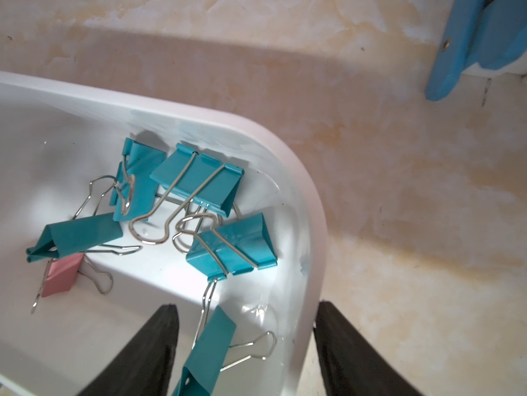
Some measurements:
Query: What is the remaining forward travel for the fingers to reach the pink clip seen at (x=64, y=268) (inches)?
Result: 3.2in
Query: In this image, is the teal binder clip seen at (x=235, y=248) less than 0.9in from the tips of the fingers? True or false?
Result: false
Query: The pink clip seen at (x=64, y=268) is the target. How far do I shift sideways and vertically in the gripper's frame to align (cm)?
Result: left by 15.2cm, down by 4.9cm
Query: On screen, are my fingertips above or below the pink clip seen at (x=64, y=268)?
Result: below
